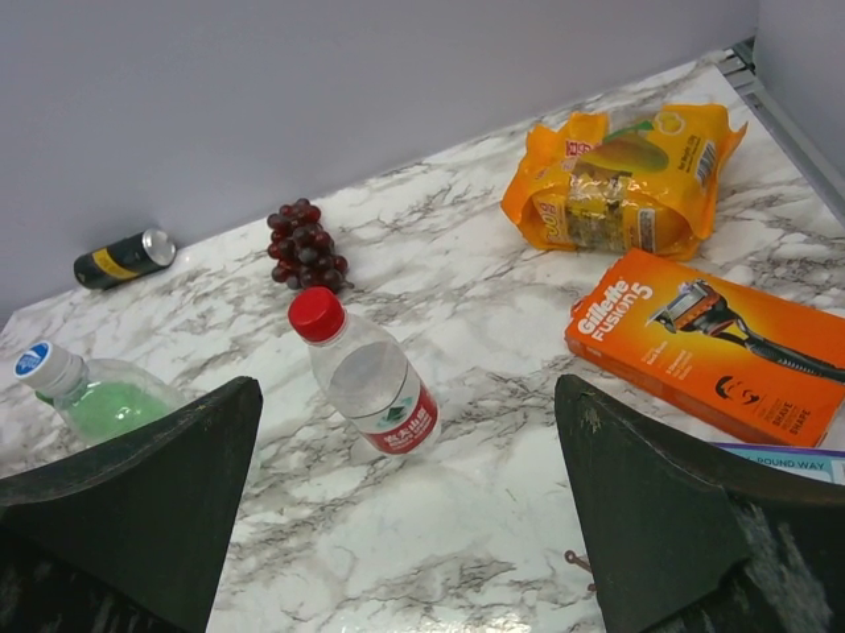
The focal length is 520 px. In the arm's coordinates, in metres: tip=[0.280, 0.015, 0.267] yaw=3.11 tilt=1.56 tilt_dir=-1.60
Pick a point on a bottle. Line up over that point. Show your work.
Bottle: at (365, 375)
Spot straight below the gripper: (567, 581)
Error right in the image ≈ -0.092 m
Error up in the image ≈ 0.109 m
Image right, in the arm's axes = (cos(yaw), sin(yaw)) = (cos(3.11), sin(3.11)) = (-1.000, 0.032)
Image up, in the arm's axes = (-sin(yaw), cos(yaw)) = (-0.032, -1.000)
Move = error right * image right + error up * image up = -0.092 * (-1.000, 0.032) + 0.109 * (-0.032, -1.000) = (0.089, -0.112) m
Target = tip + move = (0.280, 0.015) + (0.089, -0.112) = (0.369, -0.097) m
Distance to move = sqrt(0.089^2 + (-0.112)^2) = 0.143 m
Lined up before the move (within 0.02 m)? 0.143 >= 0.02, so no
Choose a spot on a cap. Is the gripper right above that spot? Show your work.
Cap: at (314, 313)
Spot straight below the gripper: (567, 581)
Error right in the image ≈ -0.096 m
Error up in the image ≈ 0.118 m
Image right, in the arm's axes = (cos(yaw), sin(yaw)) = (cos(3.11), sin(3.11)) = (-1.000, 0.032)
Image up, in the arm's axes = (-sin(yaw), cos(yaw)) = (-0.032, -1.000)
Move = error right * image right + error up * image up = -0.096 * (-1.000, 0.032) + 0.118 * (-0.032, -1.000) = (0.092, -0.121) m
Target = tip + move = (0.280, 0.015) + (0.092, -0.121) = (0.372, -0.106) m
Distance to move = sqrt(0.092^2 + (-0.121)^2) = 0.152 m
Lined up (within 0.02 m)? 0.152 >= 0.02, so no
